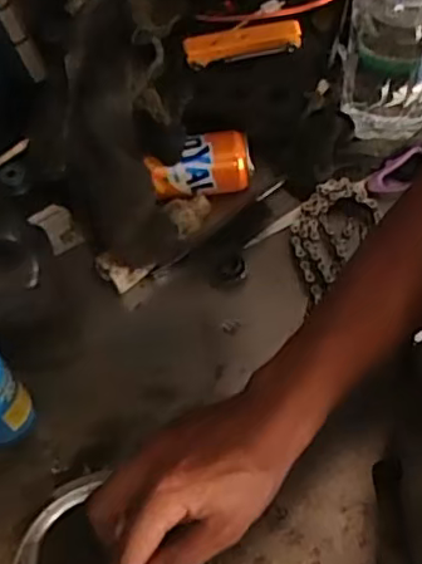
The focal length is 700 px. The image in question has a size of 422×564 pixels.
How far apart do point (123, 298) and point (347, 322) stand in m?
0.254

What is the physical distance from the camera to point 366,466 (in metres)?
0.563

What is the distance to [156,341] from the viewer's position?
2.036 feet

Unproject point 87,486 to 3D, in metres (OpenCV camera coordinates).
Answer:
(-0.092, 0.155, 0.551)

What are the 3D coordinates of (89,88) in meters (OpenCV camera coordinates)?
(-0.102, -0.168, 0.622)

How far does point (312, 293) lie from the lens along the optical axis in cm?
62.1

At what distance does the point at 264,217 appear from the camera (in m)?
0.653

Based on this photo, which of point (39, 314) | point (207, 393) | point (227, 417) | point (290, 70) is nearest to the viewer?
point (227, 417)

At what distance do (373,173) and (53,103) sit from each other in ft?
1.061

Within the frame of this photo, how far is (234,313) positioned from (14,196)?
0.241m

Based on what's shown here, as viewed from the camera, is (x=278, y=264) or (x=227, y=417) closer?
(x=227, y=417)

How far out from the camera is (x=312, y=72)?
0.663 m

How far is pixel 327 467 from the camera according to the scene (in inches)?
22.21

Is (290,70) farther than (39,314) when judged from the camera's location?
Yes

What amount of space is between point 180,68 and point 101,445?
35.4 cm

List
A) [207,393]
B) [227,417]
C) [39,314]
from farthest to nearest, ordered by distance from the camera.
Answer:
1. [207,393]
2. [39,314]
3. [227,417]

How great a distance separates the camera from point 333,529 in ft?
1.785

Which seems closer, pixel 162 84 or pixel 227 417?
pixel 227 417

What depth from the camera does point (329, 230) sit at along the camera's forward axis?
647mm

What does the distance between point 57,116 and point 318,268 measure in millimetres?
308

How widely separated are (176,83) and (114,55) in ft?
0.230

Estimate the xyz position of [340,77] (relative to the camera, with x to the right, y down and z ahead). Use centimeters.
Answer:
(13.7, -21.3, 71.8)

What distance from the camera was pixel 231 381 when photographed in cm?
60.6
